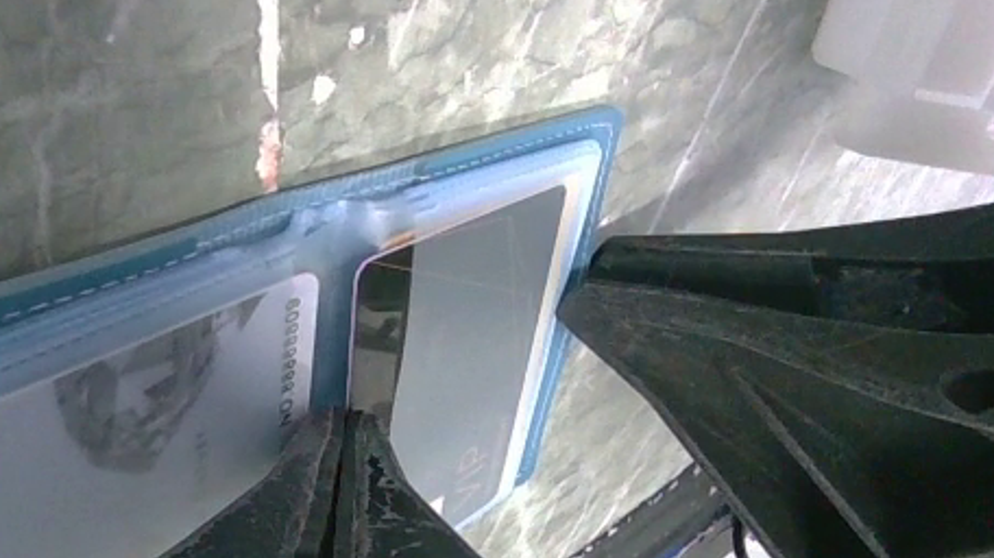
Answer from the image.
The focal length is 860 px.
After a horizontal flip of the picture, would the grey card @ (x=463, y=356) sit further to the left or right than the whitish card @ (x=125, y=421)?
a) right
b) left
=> b
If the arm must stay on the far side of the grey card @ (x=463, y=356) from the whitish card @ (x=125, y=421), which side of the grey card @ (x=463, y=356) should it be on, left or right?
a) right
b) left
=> a
